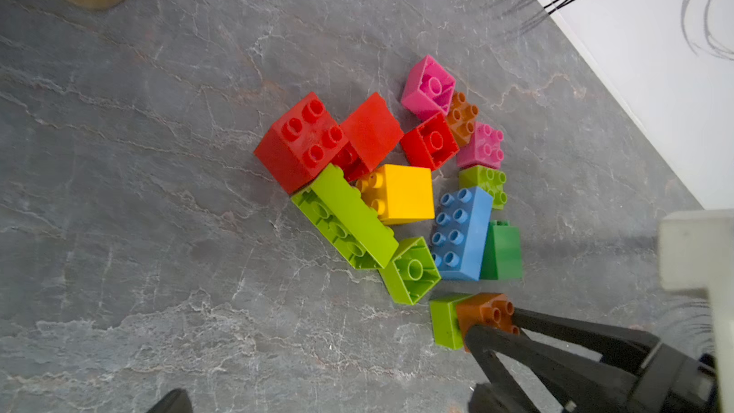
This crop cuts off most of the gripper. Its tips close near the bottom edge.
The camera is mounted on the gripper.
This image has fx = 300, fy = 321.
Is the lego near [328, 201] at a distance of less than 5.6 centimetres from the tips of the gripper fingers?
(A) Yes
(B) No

B

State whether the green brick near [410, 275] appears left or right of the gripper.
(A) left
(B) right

B

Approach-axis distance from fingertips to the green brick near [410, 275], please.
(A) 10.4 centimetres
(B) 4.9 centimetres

A

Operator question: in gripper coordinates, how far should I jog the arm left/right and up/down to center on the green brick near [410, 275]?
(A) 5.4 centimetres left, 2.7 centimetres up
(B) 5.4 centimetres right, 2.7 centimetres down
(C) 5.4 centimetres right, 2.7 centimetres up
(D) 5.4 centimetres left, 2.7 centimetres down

B

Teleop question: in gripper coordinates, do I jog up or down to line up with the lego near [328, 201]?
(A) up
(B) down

A

